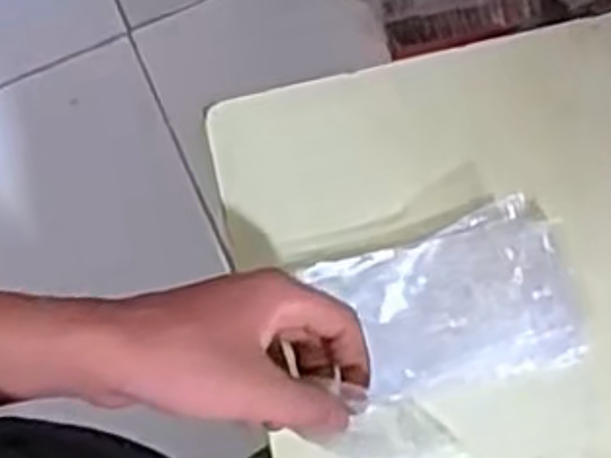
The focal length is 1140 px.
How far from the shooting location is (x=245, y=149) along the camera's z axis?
717 mm

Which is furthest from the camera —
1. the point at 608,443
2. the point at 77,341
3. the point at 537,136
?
the point at 537,136

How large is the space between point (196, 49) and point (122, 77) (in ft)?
0.359

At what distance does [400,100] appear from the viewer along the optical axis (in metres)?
0.727

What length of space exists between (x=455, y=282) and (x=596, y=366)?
0.318ft

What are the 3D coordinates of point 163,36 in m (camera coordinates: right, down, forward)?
(-0.194, -0.265, 1.564)

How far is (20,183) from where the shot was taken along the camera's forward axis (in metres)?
1.583

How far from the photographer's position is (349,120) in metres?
0.725

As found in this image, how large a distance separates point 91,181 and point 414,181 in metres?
0.945

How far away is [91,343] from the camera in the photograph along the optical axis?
0.493 meters

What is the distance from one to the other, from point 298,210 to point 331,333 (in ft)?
0.490

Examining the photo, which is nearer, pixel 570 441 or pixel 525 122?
pixel 570 441

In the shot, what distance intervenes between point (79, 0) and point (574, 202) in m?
1.147

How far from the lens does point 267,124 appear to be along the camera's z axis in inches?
28.46

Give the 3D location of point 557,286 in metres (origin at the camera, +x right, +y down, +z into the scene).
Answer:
(0.142, 0.033, 0.642)

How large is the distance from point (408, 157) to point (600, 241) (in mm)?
129

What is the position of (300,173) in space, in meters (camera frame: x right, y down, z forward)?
(-0.003, -0.035, 0.713)

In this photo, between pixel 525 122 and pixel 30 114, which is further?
pixel 30 114

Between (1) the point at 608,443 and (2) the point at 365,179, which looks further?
(2) the point at 365,179

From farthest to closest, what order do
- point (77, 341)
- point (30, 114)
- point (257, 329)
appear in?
point (30, 114)
point (257, 329)
point (77, 341)

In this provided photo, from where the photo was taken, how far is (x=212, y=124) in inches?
28.40

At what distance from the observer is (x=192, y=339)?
1.676ft

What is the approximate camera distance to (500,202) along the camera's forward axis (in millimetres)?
659
